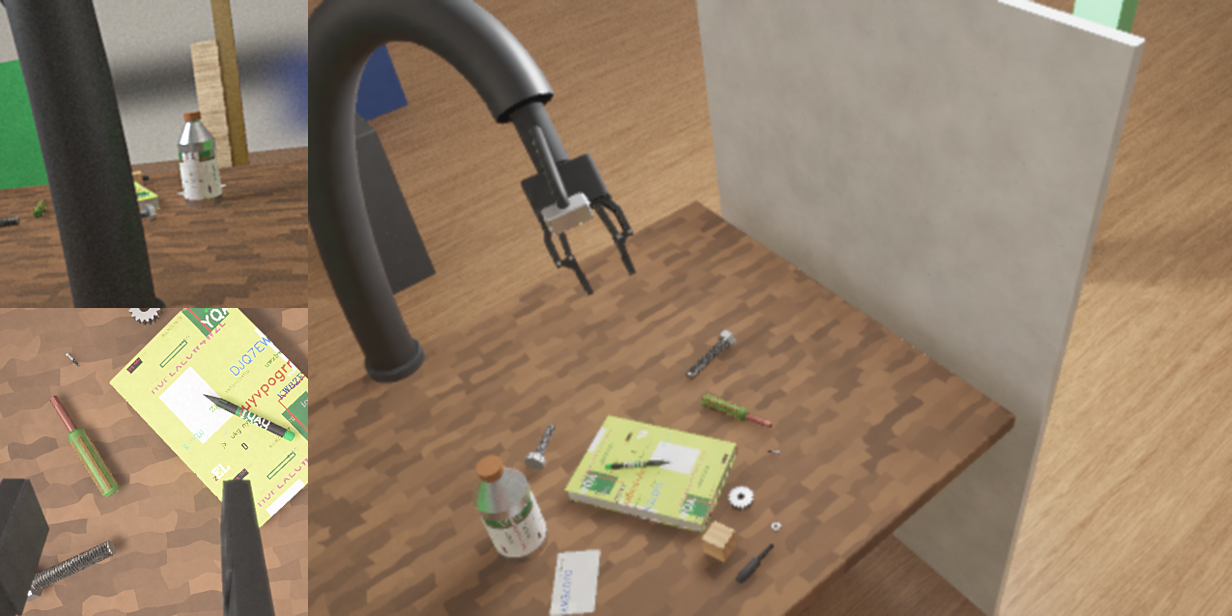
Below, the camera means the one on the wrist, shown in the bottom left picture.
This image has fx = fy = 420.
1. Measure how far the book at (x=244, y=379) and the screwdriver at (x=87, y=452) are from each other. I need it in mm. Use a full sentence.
Going straight from the book at (x=244, y=379) to the screwdriver at (x=87, y=452) covers 167mm.
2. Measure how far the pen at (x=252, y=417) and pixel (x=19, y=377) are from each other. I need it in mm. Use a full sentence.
Going straight from the pen at (x=252, y=417) to pixel (x=19, y=377) covers 246mm.
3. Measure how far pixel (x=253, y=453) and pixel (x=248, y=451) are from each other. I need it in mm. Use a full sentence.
Going straight from pixel (x=253, y=453) to pixel (x=248, y=451) covers 5mm.
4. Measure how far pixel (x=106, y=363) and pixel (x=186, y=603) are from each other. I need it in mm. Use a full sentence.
Going straight from pixel (x=106, y=363) to pixel (x=186, y=603) covers 254mm.
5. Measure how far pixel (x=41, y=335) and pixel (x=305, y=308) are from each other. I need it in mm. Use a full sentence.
Going straight from pixel (x=41, y=335) to pixel (x=305, y=308) covers 268mm.
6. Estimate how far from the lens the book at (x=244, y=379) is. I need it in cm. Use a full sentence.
In camera coordinates, the book at (x=244, y=379) has a depth of 38.6cm.
